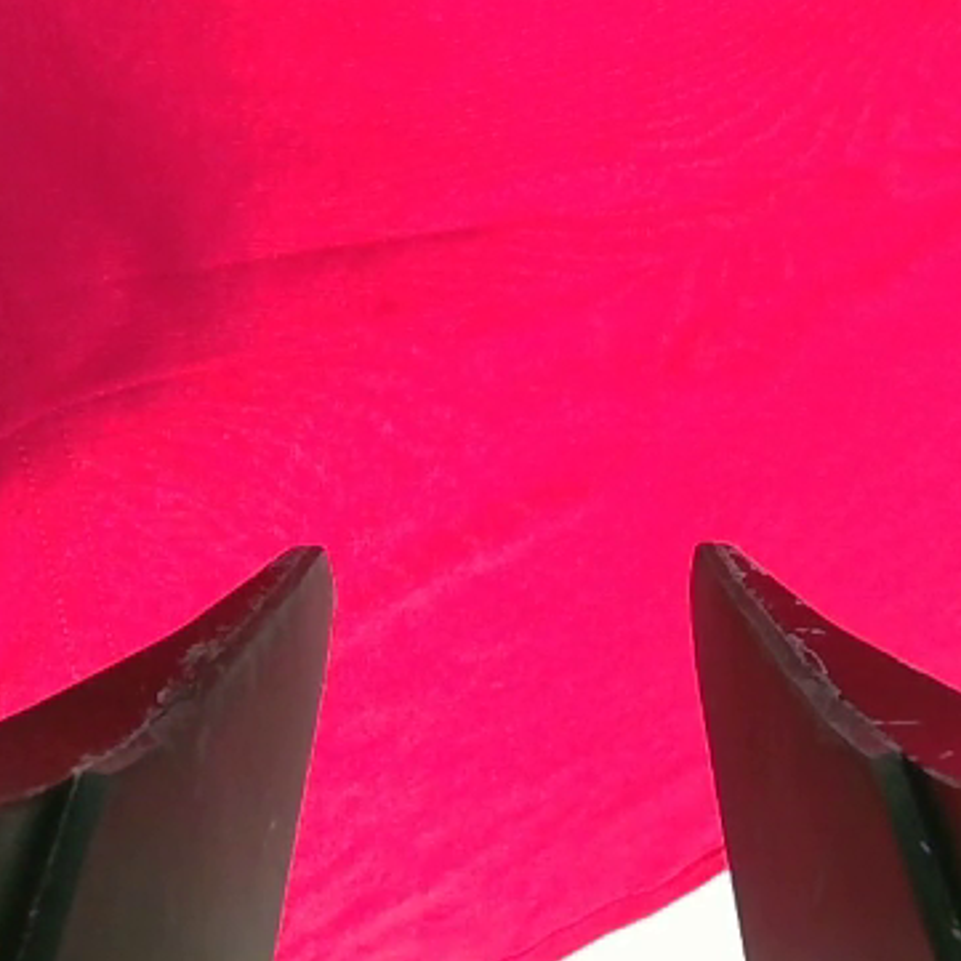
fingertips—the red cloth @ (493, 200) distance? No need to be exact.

Roughly 65 mm.

